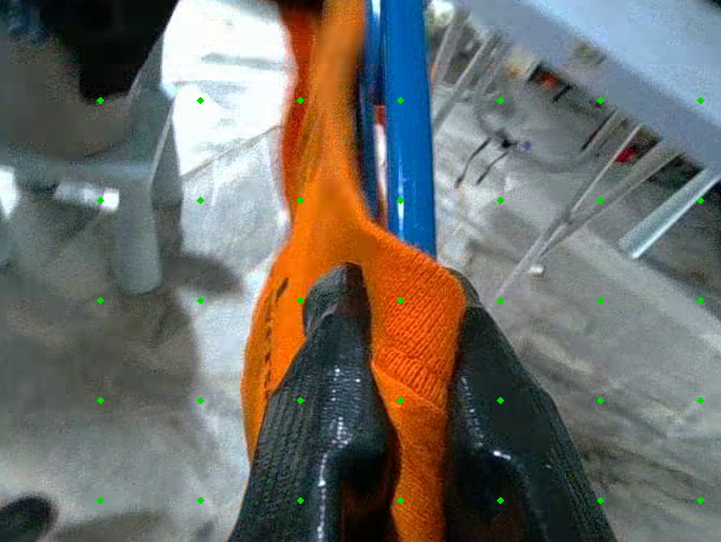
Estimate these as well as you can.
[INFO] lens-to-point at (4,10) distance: 53.6 centimetres.
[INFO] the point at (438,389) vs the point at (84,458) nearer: The point at (438,389).
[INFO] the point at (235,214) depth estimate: 116.4 centimetres.
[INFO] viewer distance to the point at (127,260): 90.2 centimetres.
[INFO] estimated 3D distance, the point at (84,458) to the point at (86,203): 54.0 centimetres.
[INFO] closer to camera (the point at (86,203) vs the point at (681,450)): The point at (86,203).
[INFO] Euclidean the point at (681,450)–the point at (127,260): 134.5 centimetres.
